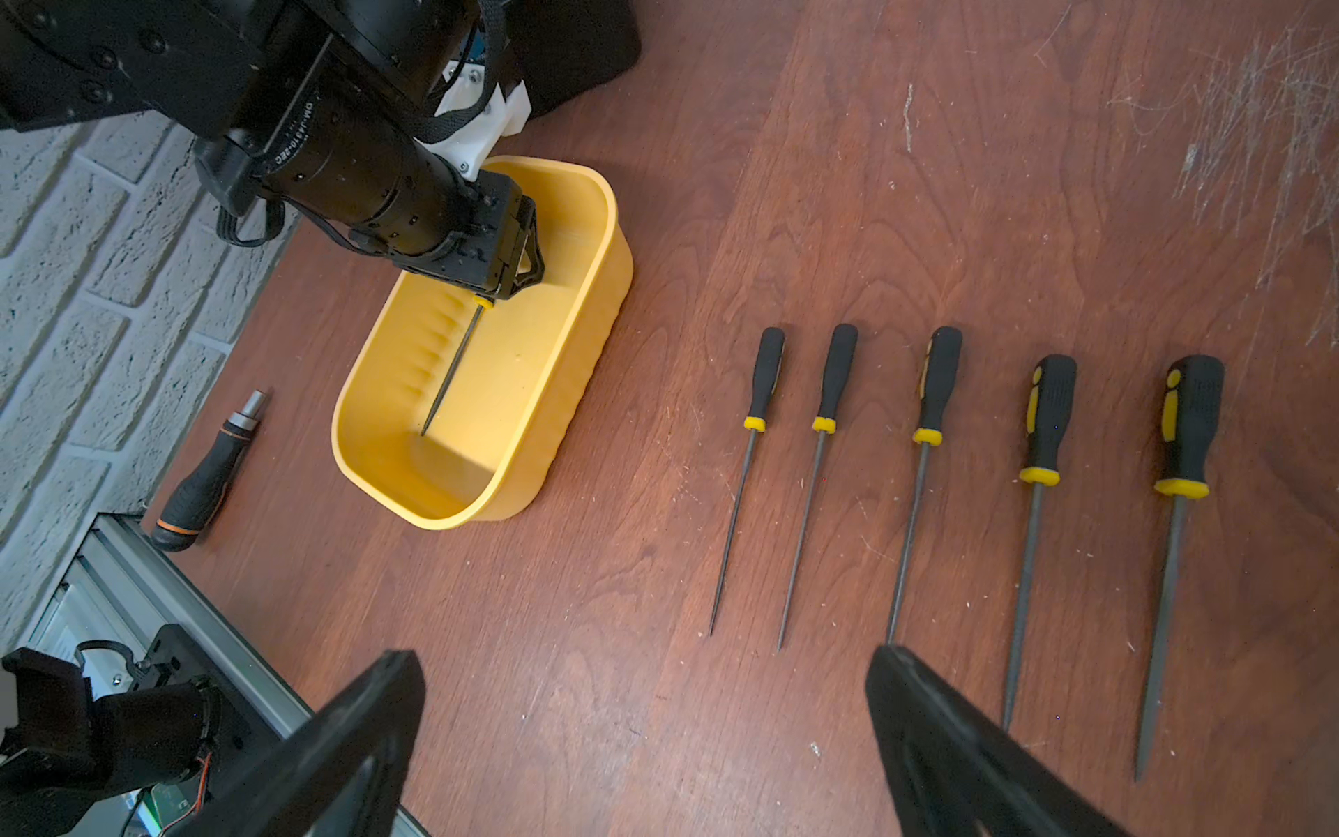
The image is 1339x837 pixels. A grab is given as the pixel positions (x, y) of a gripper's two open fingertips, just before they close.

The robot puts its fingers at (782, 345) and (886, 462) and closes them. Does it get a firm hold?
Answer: No

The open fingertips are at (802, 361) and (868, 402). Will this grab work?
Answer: Yes

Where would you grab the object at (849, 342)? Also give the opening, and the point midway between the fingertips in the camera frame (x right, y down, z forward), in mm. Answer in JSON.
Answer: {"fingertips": [[803, 396], [863, 409]], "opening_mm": 34, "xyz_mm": [109, -6, 279]}

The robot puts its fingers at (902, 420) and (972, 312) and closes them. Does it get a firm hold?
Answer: No

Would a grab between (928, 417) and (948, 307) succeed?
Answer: No

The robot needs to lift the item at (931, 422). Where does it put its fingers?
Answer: [[894, 408], [966, 420]]

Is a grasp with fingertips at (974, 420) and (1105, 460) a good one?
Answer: Yes

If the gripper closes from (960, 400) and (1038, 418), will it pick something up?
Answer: No

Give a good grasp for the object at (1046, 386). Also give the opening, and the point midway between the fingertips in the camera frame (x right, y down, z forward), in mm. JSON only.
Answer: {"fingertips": [[989, 476], [1075, 495]], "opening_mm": 35, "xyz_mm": [191, 34, 234]}

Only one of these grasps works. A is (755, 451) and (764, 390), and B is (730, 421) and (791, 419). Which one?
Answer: B

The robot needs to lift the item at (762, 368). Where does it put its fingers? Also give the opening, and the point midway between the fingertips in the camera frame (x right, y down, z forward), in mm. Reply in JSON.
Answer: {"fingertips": [[736, 408], [781, 430]], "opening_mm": 31, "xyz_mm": [68, 4, 292]}

